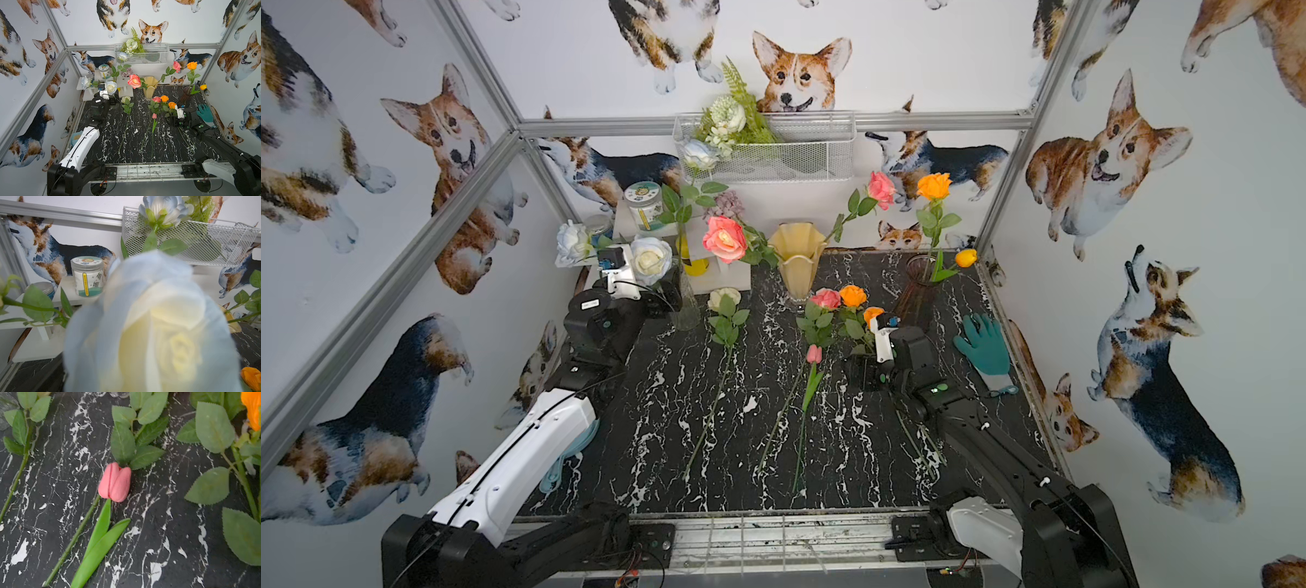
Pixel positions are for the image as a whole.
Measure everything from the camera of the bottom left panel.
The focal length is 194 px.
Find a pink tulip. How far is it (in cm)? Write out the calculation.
Position in the image: (115, 482)
Endpoints: (110, 498), (120, 467)
Size in pixels = sqrt((120 - 110)^2 + (498 - 467)^2) = 33 px
Actual size ≈ 3.8 cm
Distance from the camera = focal length * actual size / size in pixels = 194 * 3.8 / 33 = 22.3 cm
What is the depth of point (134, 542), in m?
0.233
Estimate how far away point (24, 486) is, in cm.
34.9
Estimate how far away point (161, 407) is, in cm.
24.9
